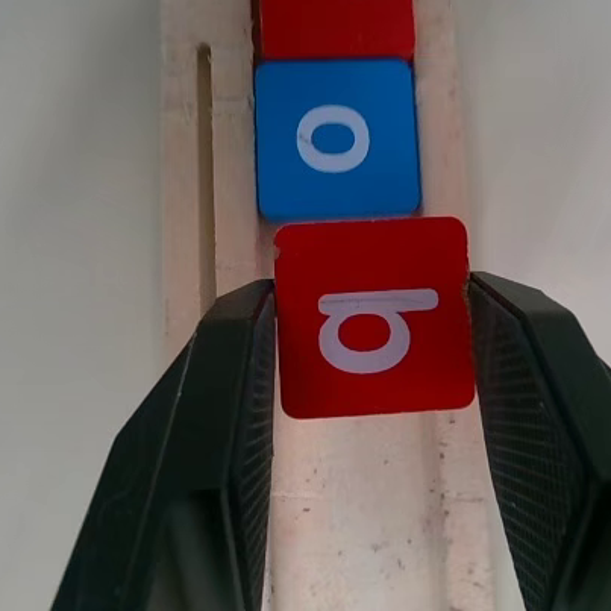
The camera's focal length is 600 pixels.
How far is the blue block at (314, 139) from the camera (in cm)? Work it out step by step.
Real span ≈ 3.1 cm
Edges: (257, 142), (416, 135)
Span in the image = √((416 − 257)² + (142 − 135)²) = 159 px
Distance = focal length × real span ÷ span in the image = 600 × 3.1 ÷ 159 = 11.7 cm
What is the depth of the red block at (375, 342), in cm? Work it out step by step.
Real span ≈ 3.1 cm
Edges: (369, 222), (379, 413)
Span in the image = √((379 − 369)² + (413 − 222)²) = 191 px
Distance = focal length × real span ÷ span in the image = 600 × 3.1 ÷ 191 = 9.7 cm
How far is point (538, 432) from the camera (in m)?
0.07
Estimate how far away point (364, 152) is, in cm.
11.8
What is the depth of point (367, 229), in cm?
10.0
